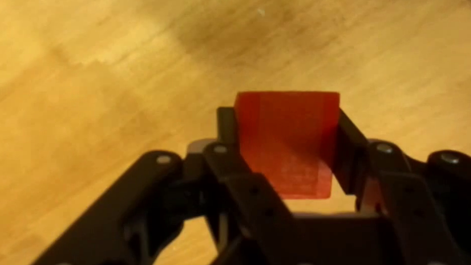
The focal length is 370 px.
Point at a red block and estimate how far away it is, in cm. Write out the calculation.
Location: (287, 120)
Opposite edges: (287, 92), (287, 198)
Span in the image = 198 - 92 = 106 px
Real span ≈ 4.4 cm
Distance = focal length · real span / span in the image = 370 · 4.4 / 106 = 15.4 cm
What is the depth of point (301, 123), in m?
0.152
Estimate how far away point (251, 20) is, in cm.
23.8
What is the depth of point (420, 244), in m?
0.075
